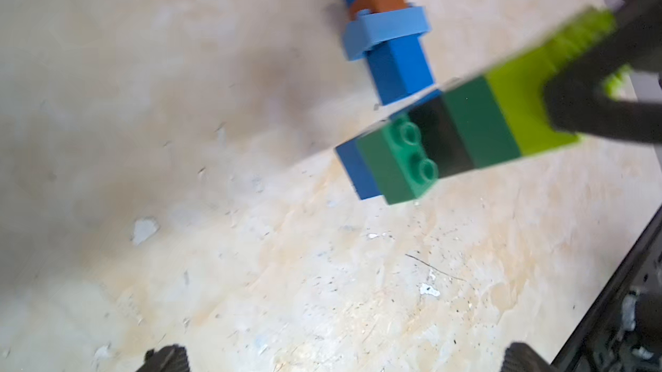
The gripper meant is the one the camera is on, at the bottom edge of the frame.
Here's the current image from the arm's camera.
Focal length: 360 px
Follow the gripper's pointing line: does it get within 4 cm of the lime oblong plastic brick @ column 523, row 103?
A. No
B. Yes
A

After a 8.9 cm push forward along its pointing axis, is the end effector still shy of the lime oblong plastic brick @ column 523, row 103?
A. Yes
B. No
B

